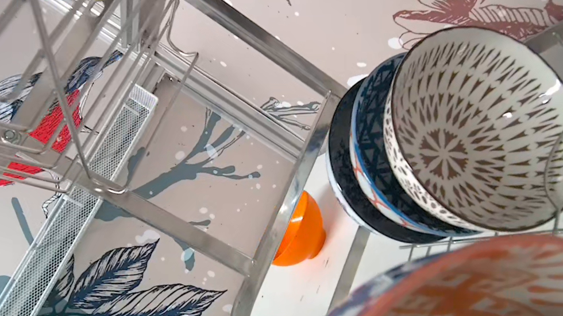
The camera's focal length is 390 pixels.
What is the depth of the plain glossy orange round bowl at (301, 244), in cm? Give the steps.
True size ≈ 8.6 cm
Edges: (293, 264), (317, 205)
Size in pixels = √((317 - 293)² + (264 - 205)²) = 64 px
Distance from the camera = focal length × true size / size in pixels = 390 × 8.6 / 64 = 52.4 cm
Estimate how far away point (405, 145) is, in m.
0.247
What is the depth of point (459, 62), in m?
0.242
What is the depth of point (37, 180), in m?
0.689
